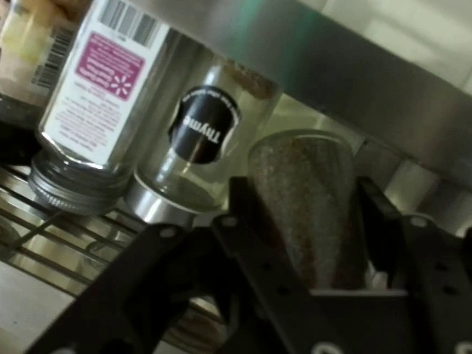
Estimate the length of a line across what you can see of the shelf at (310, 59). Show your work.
Physical size: about 2.5 cm
Endpoints: (291, 95), (332, 20)
Size in pixels = sqrt((332 - 291)^2 + (95 - 20)^2) = 85 px
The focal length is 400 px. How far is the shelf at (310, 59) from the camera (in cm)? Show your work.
Distance = focal length * physical size / size in pixels = 400 * 2.5 / 85 = 11.8 cm
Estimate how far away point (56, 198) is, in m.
0.175
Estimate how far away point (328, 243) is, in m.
0.133
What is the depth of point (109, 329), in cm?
8.3
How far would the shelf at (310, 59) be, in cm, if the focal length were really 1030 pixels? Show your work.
Distance = focal length * physical size / size in pixels = 1030 * 2.5 / 85 = 30.3 cm
